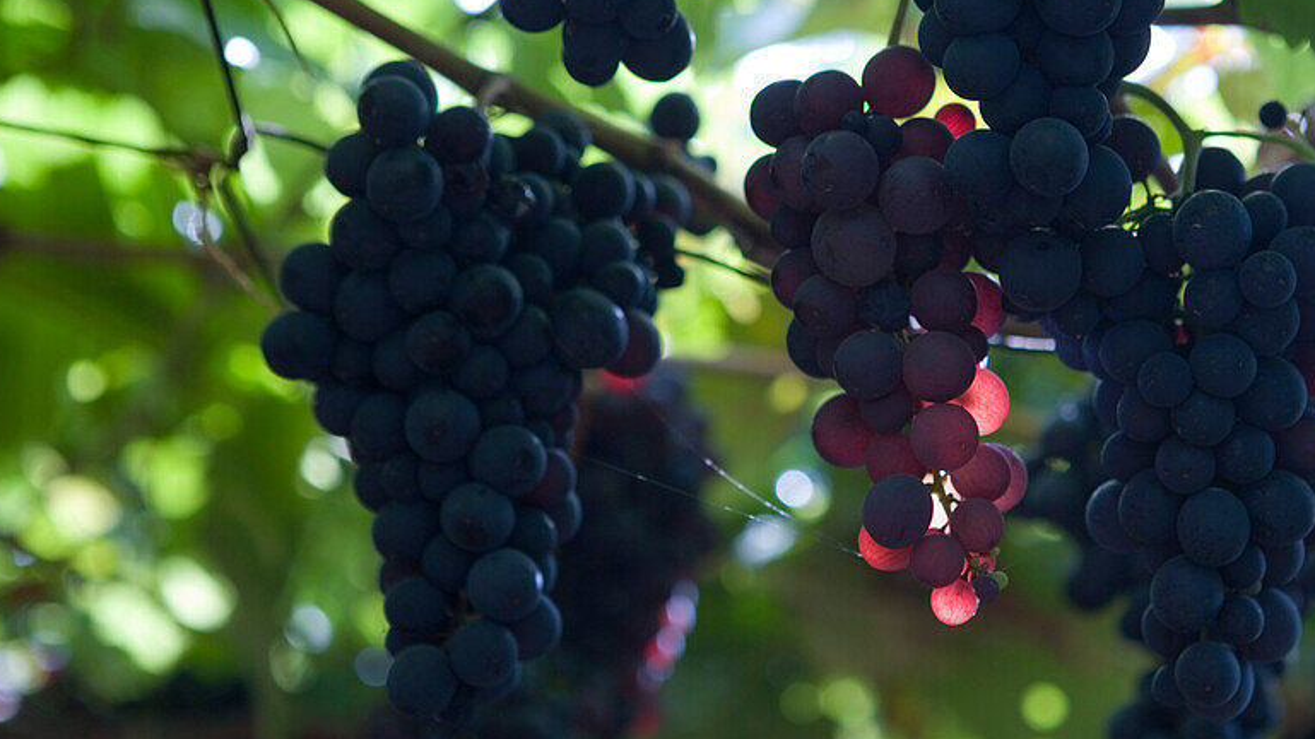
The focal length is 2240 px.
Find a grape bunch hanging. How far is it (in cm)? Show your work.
Position in the image: (471, 361)
Edges: (455, 717), (477, 113)
Apparent span = sqrt((477 - 455)^2 + (717 - 113)^2) = 604 px
Actual span: about 15.3 cm
Distance from the camera = focal length * actual span / apparent span = 2240 * 15.3 / 604 = 56.7 cm
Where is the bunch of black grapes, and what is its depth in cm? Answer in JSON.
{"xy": [1213, 481], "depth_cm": 51.3}
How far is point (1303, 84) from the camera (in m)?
0.73
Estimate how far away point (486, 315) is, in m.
0.56
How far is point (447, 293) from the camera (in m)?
0.57
